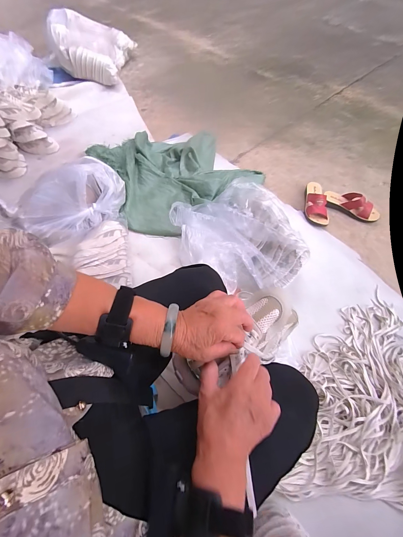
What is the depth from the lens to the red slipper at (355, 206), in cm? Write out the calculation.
Edges: (325, 191), (378, 219)
Actual size across the view ≈ 24.9 cm
Apparent size = √((378 − 325)² + (219 − 191)²) = 60 px
Focal length ≈ 240 px
Distance = focal length × actual size / apparent size = 240 × 24.9 / 60 = 99.6 cm
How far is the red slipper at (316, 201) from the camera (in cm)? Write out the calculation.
Edges: (313, 181), (318, 225)
Actual size across the view ≈ 18.4 cm
Apparent size = √((318 − 313)² + (225 − 181)²) = 44 px
Distance = focal length × actual size / apparent size = 240 × 18.4 / 44 = 100.4 cm
